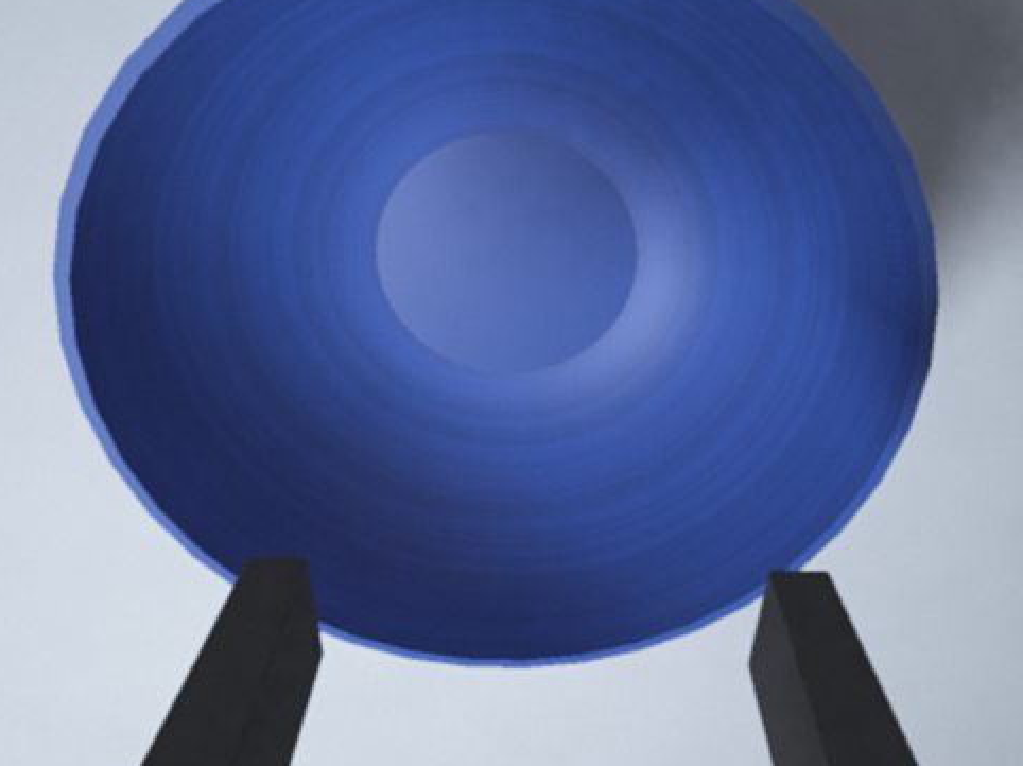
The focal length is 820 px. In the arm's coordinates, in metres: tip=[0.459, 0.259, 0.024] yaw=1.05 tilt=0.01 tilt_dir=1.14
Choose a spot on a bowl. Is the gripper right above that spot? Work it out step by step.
Bowl: at (497, 279)
Where the gripper would land: (537, 311)
Gap right in the picture ≈ -0.010 m
Gap up in the picture ≈ 0.010 m
Picture right, in the arm's axes = (cos(yaw), sin(yaw)) = (cos(1.05), sin(1.05)) = (0.498, 0.867)
Picture up, in the arm's axes = (-sin(yaw), cos(yaw)) = (-0.867, 0.498)
Move = gap right × picture right + gap up × picture up = -0.010 × (0.498, 0.867) + 0.010 × (-0.867, 0.498) = (-0.014, -0.004) m
Target = tip + move = (0.459, 0.259) + (-0.014, -0.004) = (0.445, 0.255) m
Distance to move = √((-0.014)² + (-0.004)²) = 0.015 m
Lined up (within 0.02 m)? 0.015 < 0.02, so yes
